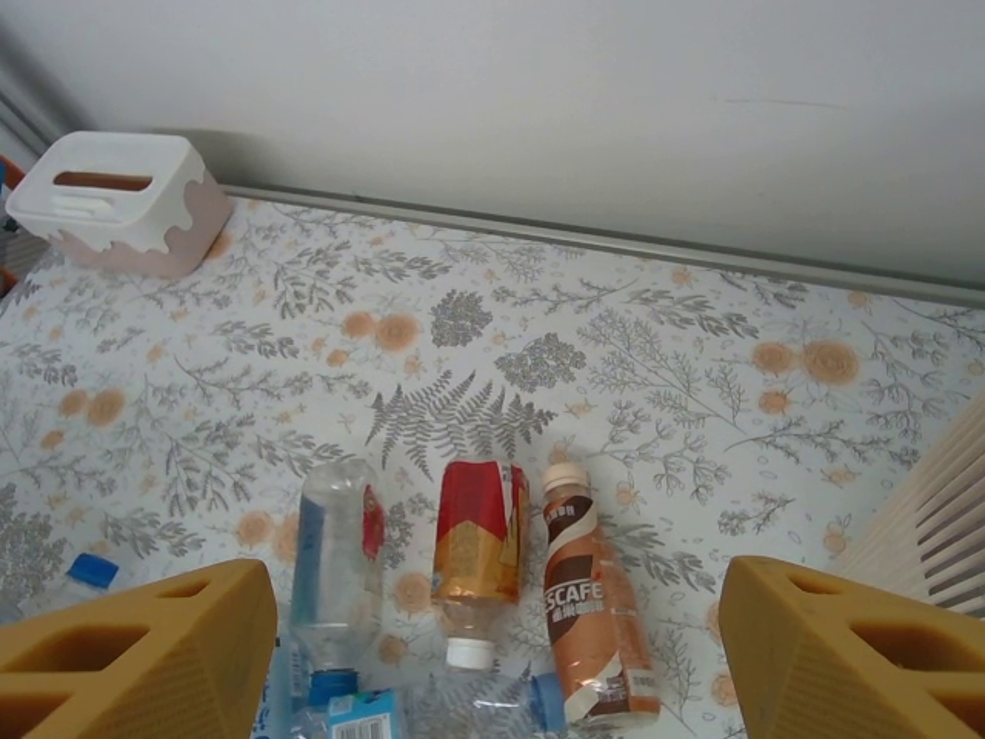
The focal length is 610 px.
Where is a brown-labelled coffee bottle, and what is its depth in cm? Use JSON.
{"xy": [585, 624], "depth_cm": 34.9}
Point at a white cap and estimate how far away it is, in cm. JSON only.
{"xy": [470, 655], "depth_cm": 37.0}
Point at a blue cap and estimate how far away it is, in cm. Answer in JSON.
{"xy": [333, 685], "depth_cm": 37.9}
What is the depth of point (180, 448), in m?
0.538
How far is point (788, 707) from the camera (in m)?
0.075
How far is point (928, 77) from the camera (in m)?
0.391
